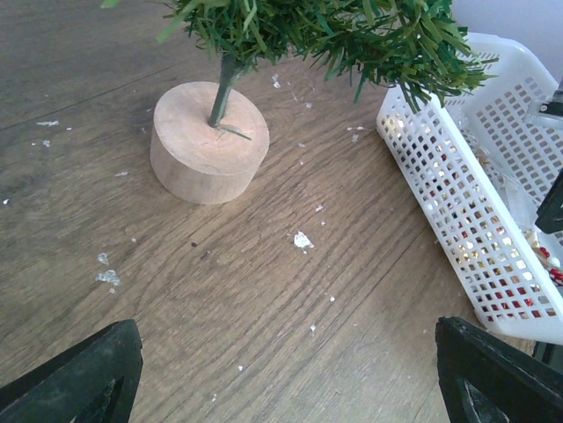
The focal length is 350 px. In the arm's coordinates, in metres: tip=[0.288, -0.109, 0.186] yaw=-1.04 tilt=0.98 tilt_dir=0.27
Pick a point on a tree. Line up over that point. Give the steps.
Tree: at (405, 43)
Spot straight below the gripper: (197, 377)
Error right in the image ≈ 0.036 m
Error up in the image ≈ 0.101 m
Image right, in the arm's axes = (cos(yaw), sin(yaw)) = (cos(-1.04), sin(-1.04)) = (0.506, -0.862)
Image up, in the arm's axes = (-sin(yaw), cos(yaw)) = (0.862, 0.506)
Move = error right × image right + error up × image up = 0.036 × (0.506, -0.862) + 0.101 × (0.862, 0.506) = (0.105, 0.020) m
Target = tip + move = (0.288, -0.109) + (0.105, 0.020) = (0.393, -0.089) m
Distance to move = √(0.105² + 0.020²) = 0.107 m
Lined up before the move (within 0.02 m)? 0.107 ≥ 0.02, so no
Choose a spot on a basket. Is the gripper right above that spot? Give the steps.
Basket: at (515, 297)
Spot straight below the gripper: (197, 377)
Error right in the image ≈ 0.259 m
Error up in the image ≈ 0.062 m
Image right, in the arm's axes = (cos(yaw), sin(yaw)) = (cos(-1.04), sin(-1.04)) = (0.506, -0.862)
Image up, in the arm's axes = (-sin(yaw), cos(yaw)) = (0.862, 0.506)
Move = error right × image right + error up × image up = 0.259 × (0.506, -0.862) + 0.062 × (0.862, 0.506) = (0.184, -0.192) m
Target = tip + move = (0.288, -0.109) + (0.184, -0.192) = (0.472, -0.301) m
Distance to move = √(0.184² + (-0.192)²) = 0.266 m
Lined up (within 0.02 m)? 0.266 ≥ 0.02, so no
